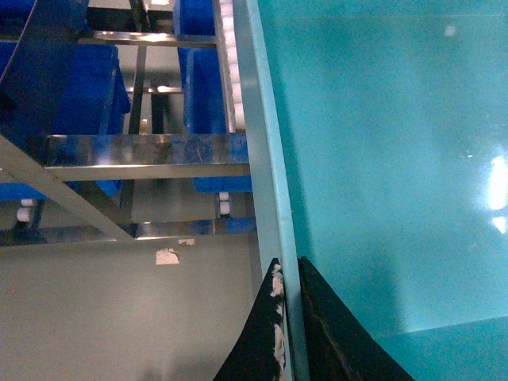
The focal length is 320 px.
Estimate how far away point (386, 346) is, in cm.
17.8
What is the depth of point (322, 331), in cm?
7.1
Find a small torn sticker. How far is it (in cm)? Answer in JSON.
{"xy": [167, 255], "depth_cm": 90.8}
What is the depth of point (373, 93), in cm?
22.0
